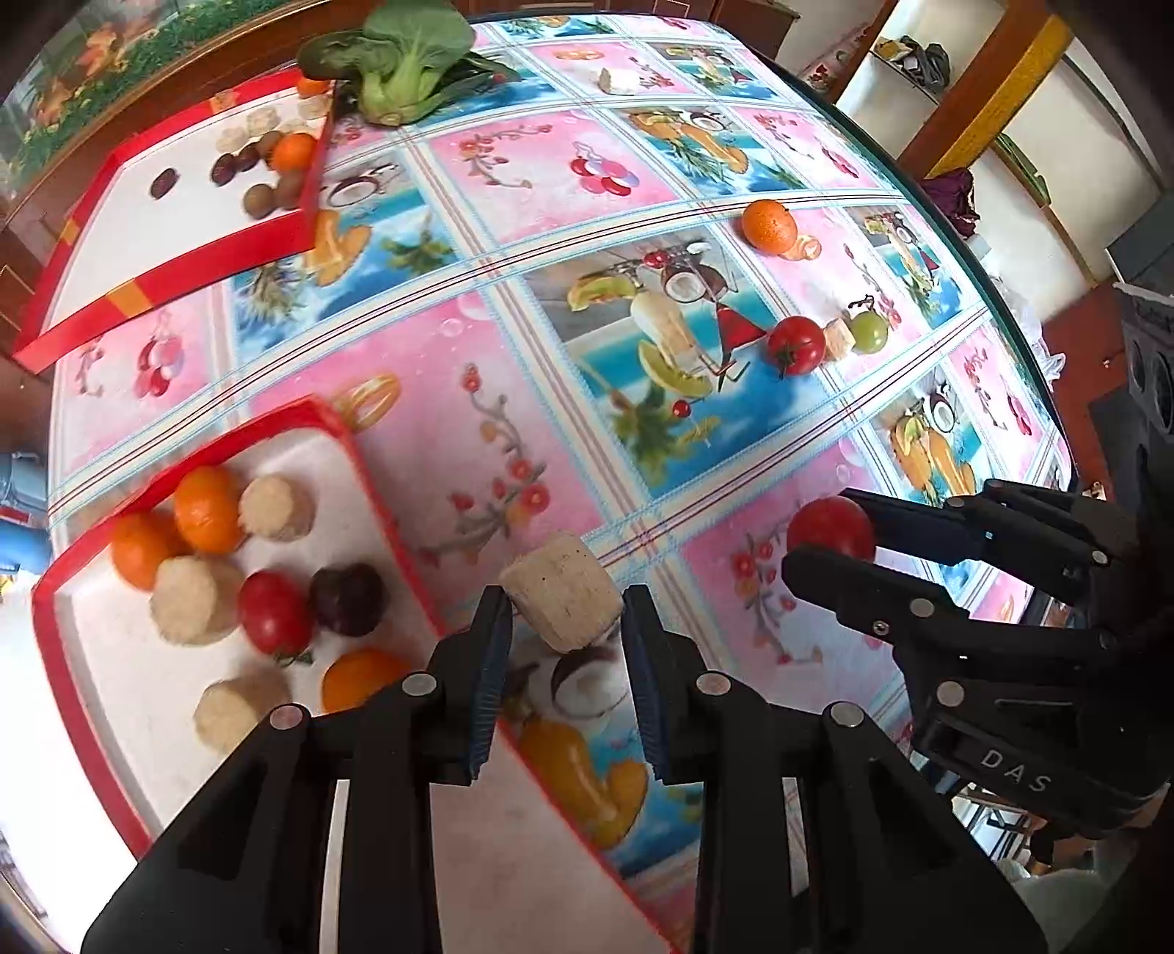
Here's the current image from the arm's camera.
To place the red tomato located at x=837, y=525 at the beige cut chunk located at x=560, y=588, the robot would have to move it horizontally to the left in the image.
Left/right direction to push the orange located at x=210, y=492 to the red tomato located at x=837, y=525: right.
